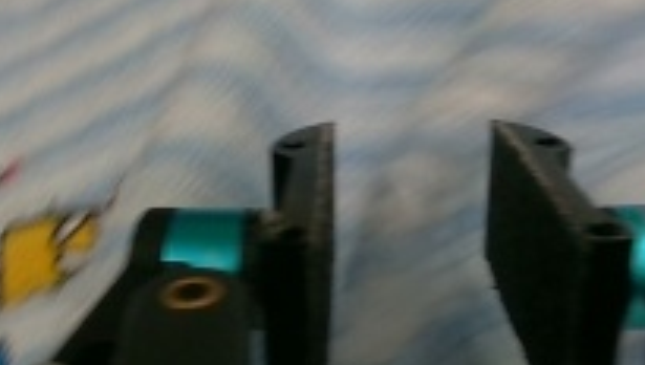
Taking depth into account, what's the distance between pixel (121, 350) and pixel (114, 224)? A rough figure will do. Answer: Estimated: 10cm.
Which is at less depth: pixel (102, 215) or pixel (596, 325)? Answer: pixel (596, 325)
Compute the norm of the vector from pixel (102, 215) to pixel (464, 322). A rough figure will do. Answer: My estimate is 9cm.
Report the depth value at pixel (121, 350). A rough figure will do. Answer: Its depth is about 6cm.
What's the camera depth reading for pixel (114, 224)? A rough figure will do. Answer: Pixel (114, 224) sits about 16cm away.
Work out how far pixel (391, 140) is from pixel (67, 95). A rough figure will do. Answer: They're about 9cm apart.
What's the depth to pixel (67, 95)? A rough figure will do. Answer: The camera is 18cm from pixel (67, 95).
